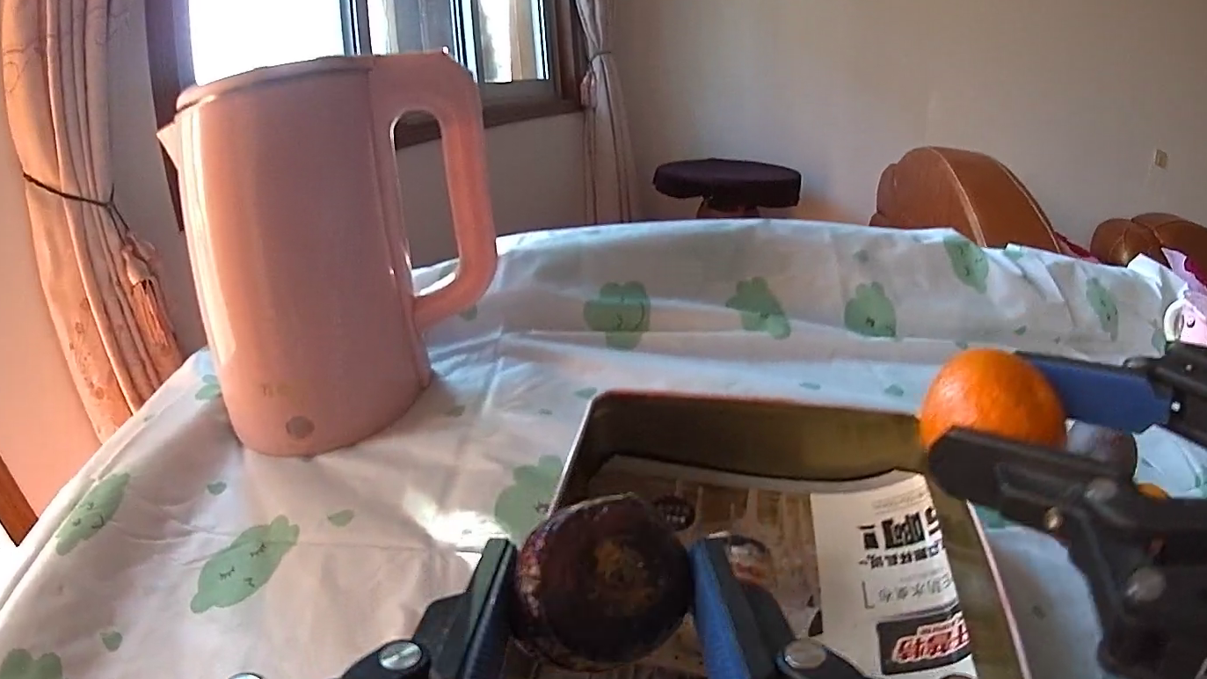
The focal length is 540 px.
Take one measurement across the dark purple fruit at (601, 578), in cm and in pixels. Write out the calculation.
Real size ≈ 3.5 cm
Endpoints: (592, 499), (613, 667)
Apparent size = √((613 - 592)² + (667 - 499)²) = 169 px
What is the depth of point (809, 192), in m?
2.189
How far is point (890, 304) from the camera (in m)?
0.356
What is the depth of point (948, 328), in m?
0.346
